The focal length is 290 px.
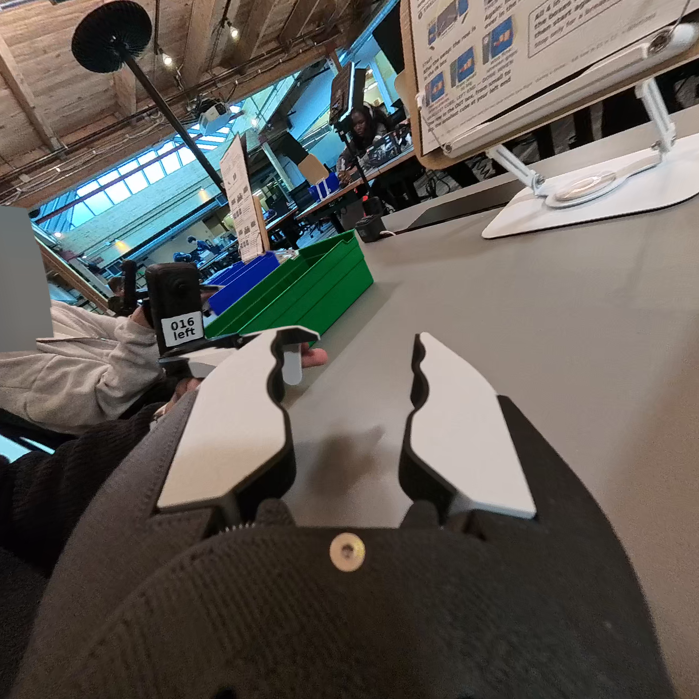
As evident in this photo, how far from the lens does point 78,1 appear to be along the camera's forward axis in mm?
2938

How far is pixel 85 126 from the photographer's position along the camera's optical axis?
4.621m

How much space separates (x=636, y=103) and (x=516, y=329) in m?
2.266

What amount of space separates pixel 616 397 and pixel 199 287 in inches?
14.18

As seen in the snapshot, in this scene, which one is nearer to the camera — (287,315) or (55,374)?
(287,315)

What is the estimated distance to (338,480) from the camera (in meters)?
0.257

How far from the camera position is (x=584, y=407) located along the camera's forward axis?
0.194m

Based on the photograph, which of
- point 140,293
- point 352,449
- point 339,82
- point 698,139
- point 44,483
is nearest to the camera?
point 352,449

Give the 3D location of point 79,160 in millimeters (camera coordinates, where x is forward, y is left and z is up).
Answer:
(4626, 4264, 2983)

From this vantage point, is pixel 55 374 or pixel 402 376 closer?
pixel 402 376

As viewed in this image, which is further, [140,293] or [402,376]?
[140,293]

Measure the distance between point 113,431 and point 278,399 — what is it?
34.0 cm

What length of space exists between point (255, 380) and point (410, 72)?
507 millimetres

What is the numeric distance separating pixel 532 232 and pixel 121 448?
0.566 m

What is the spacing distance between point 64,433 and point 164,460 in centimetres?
75.4

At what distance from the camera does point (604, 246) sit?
298 millimetres

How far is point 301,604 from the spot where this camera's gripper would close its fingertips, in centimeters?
11.1

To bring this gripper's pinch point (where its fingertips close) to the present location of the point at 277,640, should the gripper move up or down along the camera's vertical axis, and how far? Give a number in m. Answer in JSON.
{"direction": "down", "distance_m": 0.048}

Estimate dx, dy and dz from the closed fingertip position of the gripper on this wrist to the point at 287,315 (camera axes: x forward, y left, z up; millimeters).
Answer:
(308, 95, 46)

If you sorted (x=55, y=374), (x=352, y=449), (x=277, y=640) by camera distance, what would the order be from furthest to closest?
(x=55, y=374)
(x=352, y=449)
(x=277, y=640)

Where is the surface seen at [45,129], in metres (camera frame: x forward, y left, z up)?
(3.757, 3.896, 2.824)

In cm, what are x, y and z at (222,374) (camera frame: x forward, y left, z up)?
(9.8, 4.2, -0.8)

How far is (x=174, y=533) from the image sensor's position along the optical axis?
0.056 m

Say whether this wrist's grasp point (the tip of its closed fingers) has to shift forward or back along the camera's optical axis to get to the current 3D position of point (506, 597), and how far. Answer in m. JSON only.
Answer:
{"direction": "back", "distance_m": 0.100}

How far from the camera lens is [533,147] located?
2.803 m

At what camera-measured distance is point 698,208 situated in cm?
26.9

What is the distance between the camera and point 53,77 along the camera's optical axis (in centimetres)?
351.3
